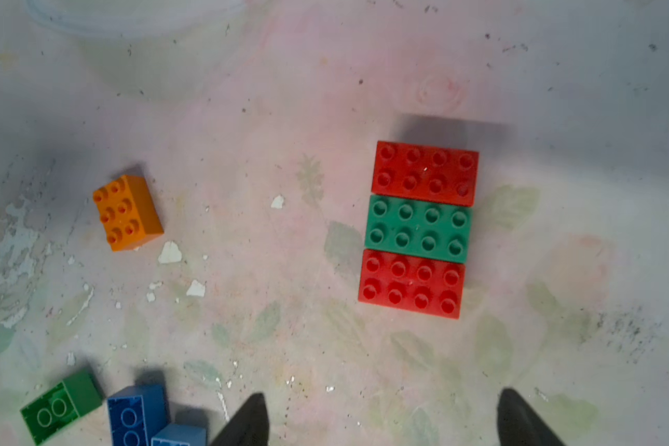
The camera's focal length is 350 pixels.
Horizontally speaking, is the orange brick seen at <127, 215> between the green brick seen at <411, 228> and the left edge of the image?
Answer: Yes
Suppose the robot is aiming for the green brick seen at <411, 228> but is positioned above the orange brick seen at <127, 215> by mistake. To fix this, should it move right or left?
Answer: Right
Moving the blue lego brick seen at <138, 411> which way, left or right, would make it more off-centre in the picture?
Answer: Left
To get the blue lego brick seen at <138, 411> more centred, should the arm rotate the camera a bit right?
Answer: No
